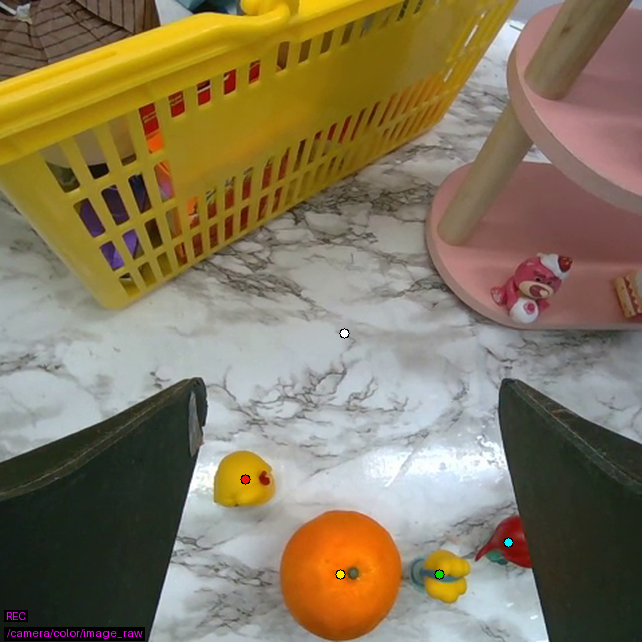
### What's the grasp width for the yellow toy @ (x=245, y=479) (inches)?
Approximately 1.5 inches

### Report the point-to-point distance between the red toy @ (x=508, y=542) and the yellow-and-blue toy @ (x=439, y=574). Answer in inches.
Approximately 2.3 inches

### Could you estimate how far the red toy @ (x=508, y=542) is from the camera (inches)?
Approximately 14.2 inches

